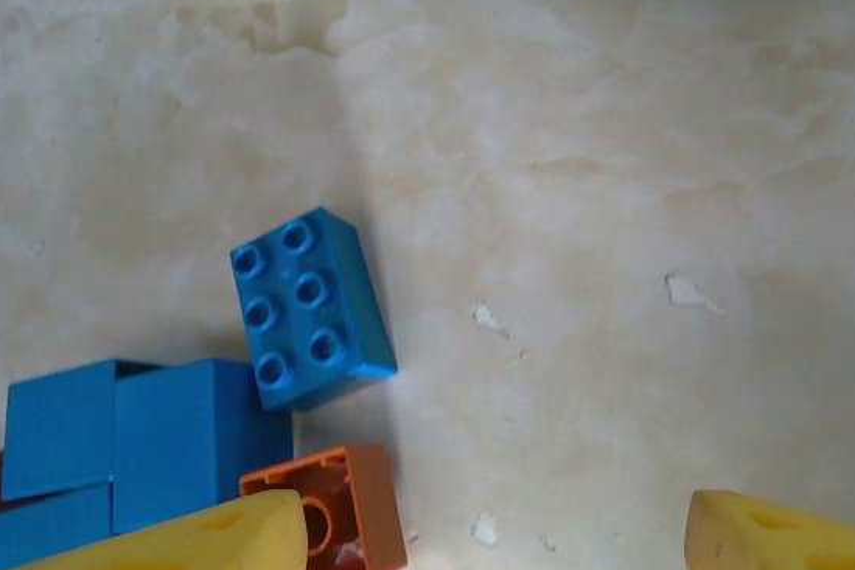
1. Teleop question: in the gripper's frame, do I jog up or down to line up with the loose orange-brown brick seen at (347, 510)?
down
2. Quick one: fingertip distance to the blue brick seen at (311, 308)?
8 centimeters
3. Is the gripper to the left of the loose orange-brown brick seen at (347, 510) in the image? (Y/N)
N
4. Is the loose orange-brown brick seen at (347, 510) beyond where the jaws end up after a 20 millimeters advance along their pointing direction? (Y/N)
Y
